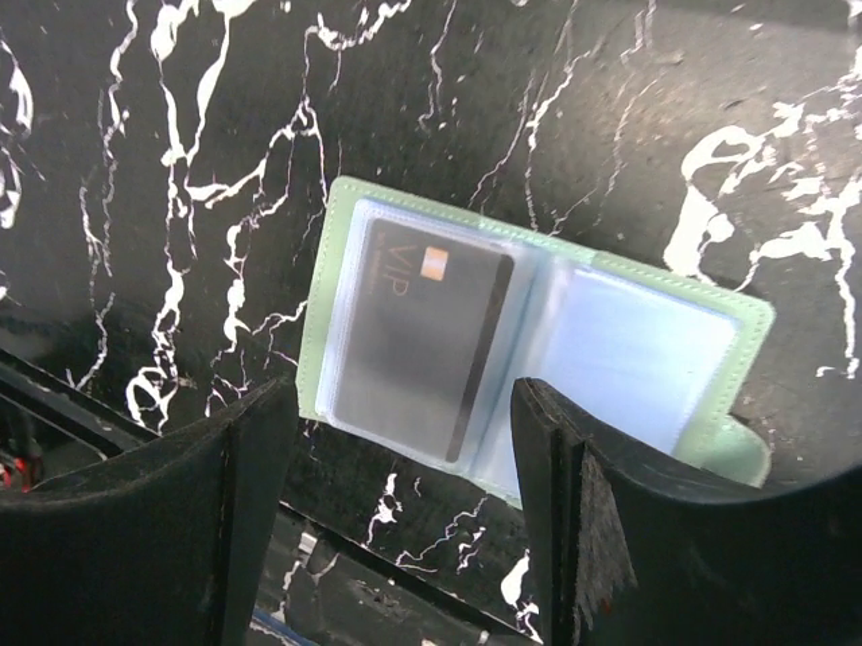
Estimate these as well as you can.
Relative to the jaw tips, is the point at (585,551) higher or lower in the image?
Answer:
Lower
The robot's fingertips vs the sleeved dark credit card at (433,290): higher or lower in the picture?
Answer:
Lower
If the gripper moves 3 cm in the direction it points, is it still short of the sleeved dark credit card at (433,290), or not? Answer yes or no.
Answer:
Yes
